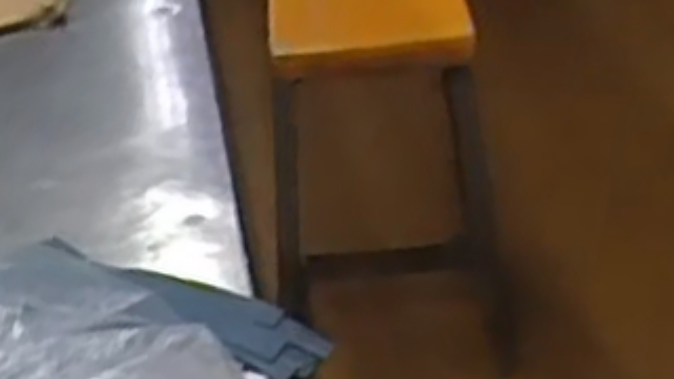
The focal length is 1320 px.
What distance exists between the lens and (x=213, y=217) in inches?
33.24

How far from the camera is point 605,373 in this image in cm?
202.5

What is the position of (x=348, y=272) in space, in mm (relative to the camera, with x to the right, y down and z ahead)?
(18, 128, 2045)

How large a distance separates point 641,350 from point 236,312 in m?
1.425

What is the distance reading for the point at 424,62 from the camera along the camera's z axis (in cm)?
177.2

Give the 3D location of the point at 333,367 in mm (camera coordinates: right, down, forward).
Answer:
(-5, 251, 1875)

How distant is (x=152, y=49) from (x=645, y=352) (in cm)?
119.8

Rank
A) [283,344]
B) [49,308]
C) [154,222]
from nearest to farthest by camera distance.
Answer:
[49,308] < [283,344] < [154,222]

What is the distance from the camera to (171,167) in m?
0.879

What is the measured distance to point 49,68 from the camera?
1.017 m

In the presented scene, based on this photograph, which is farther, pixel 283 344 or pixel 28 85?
pixel 28 85

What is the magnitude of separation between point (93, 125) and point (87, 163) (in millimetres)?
56

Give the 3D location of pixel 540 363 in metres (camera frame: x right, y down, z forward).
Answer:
(0.308, 0.264, 2.027)

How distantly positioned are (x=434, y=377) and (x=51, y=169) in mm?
1181

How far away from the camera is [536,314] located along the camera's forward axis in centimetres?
207.8

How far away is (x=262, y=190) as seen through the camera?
1.993m

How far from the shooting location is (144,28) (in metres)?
1.101

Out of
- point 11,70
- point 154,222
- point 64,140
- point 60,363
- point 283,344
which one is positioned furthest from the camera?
point 11,70

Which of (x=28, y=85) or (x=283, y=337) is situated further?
(x=28, y=85)

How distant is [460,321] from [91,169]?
48.58 inches

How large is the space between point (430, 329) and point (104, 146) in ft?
3.915

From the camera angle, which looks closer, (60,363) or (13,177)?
(60,363)

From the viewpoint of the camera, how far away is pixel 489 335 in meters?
2.037
